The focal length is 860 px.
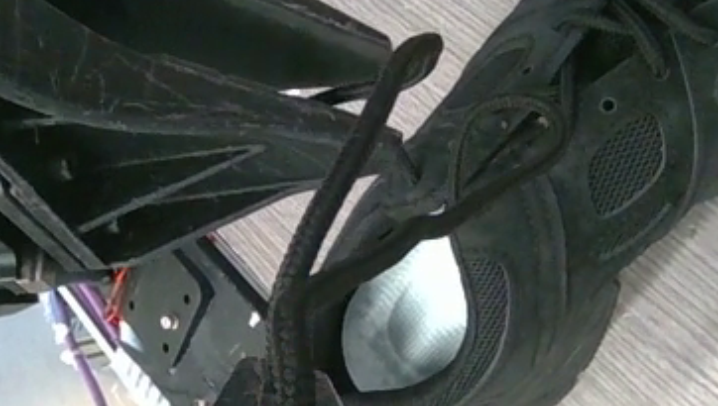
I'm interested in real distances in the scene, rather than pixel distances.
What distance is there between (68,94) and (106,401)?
0.468 metres

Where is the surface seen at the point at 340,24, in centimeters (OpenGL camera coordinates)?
(-0.5, 4.2, -20.9)

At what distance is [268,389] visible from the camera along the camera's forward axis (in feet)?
0.389

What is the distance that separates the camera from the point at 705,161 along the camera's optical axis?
251 mm

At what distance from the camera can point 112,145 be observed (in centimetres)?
18.9

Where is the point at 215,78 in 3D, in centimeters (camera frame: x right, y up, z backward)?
(-3.0, 2.5, -17.8)

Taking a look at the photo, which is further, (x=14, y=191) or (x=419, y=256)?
(x=419, y=256)

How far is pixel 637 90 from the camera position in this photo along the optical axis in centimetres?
24.4

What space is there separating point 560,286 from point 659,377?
93mm

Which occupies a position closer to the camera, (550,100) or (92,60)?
(92,60)

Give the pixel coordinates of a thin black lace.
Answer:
(330,193)

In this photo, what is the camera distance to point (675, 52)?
0.791 feet

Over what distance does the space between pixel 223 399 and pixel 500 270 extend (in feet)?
0.515

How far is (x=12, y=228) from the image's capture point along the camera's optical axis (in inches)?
7.28

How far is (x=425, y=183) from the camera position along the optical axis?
0.261m

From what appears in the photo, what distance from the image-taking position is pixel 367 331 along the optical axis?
31.6cm

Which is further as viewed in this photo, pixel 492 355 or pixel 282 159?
pixel 492 355

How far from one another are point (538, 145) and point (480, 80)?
1.42 inches
